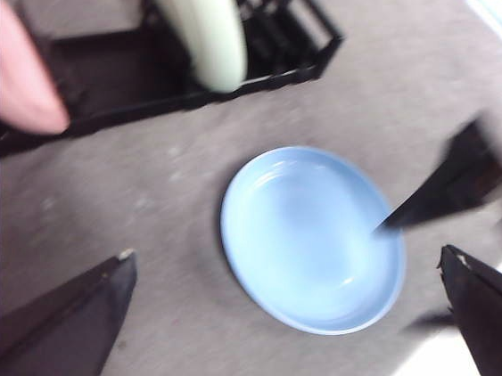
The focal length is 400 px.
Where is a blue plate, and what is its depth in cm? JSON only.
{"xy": [301, 210], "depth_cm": 44.5}
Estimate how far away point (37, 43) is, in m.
0.39
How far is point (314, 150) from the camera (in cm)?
47.3
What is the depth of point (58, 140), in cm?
38.7
